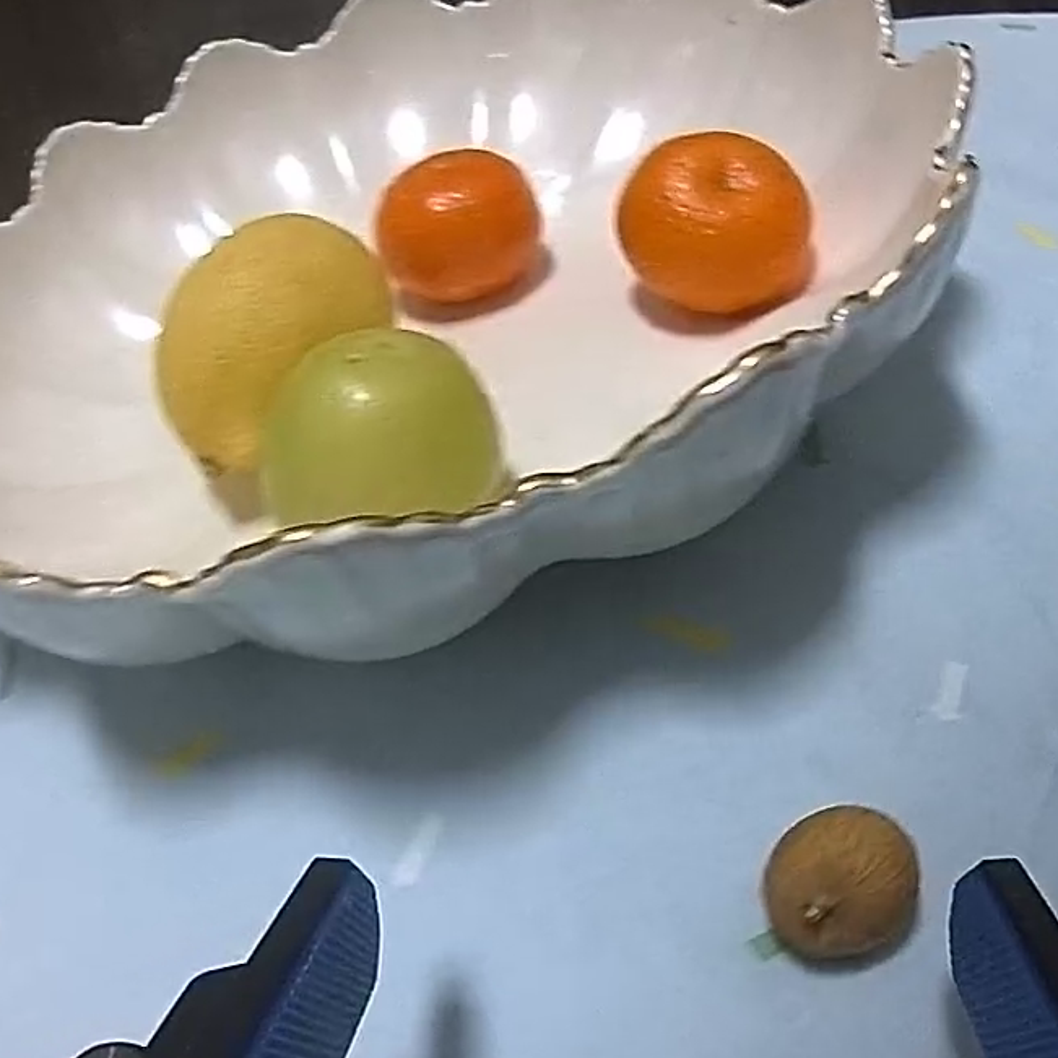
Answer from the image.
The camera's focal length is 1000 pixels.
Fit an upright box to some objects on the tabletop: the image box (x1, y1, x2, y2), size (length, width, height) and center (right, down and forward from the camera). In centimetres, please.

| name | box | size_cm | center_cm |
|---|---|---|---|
| brown longan fruit | [762, 804, 920, 960] | [2.0, 1.8, 1.7] | [4.4, 5.2, 13.1] |

